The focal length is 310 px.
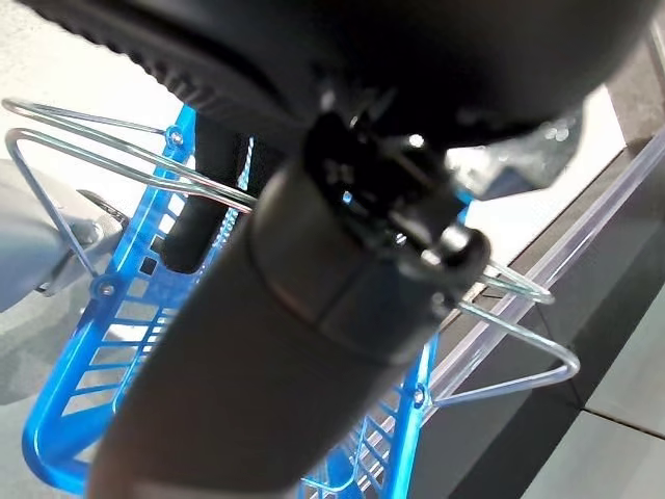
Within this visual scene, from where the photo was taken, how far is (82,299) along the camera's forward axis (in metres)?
0.444

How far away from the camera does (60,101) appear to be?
46.5 cm

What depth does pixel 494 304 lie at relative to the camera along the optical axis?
25.77 inches

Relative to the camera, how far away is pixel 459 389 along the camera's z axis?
0.566 m
